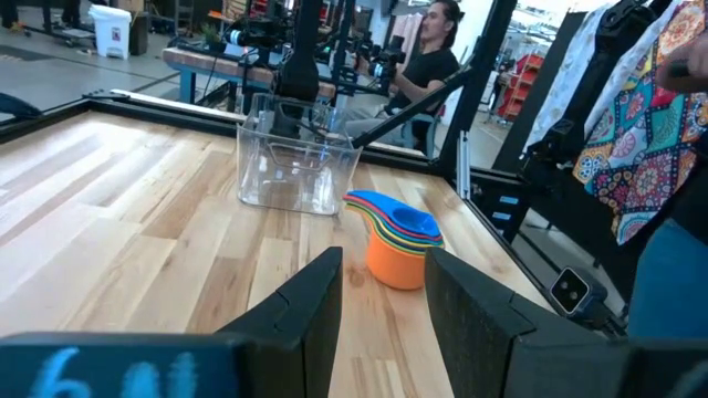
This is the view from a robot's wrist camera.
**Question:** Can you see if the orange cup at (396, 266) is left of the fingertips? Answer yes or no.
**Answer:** no

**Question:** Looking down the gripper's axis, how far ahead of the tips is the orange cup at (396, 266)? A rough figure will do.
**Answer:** About 244 millimetres along the axis.

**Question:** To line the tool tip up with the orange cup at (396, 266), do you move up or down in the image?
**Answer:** Shift down, then it points at the orange cup at (396, 266).

